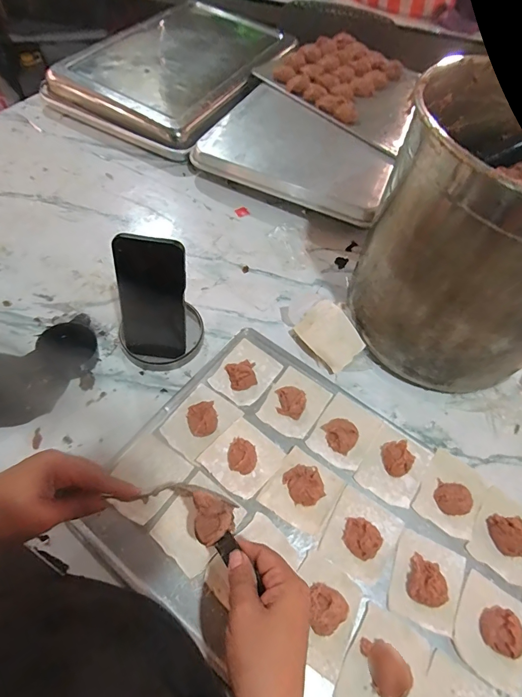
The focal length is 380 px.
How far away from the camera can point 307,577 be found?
0.396 m

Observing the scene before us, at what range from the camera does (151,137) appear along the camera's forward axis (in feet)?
2.592

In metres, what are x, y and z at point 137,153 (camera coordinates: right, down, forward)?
(-0.259, -0.410, 0.793)

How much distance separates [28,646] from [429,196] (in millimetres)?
458

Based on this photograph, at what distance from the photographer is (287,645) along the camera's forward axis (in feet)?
0.859

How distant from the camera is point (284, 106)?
0.822 m

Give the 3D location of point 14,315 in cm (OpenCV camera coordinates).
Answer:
(-35.8, -4.7, 54.6)

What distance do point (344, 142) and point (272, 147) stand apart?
0.145 metres

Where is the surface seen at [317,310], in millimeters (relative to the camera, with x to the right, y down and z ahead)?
(84, -56, 561)

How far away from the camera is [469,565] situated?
41.8cm

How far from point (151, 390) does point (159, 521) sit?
0.165 m

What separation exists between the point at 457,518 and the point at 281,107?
839 mm

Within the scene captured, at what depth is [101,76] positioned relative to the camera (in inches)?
34.49

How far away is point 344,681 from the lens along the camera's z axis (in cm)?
35.3

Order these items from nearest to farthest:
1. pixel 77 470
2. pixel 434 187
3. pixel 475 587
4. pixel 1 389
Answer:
pixel 77 470, pixel 434 187, pixel 475 587, pixel 1 389

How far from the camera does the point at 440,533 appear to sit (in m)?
0.433

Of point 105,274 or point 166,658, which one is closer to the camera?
point 166,658

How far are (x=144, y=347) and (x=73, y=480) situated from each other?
0.221 m

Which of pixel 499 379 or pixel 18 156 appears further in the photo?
pixel 18 156

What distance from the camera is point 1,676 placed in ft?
0.604

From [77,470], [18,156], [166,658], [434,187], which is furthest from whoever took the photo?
[18,156]

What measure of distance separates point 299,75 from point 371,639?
105.2cm

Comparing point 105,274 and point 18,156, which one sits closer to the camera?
point 105,274
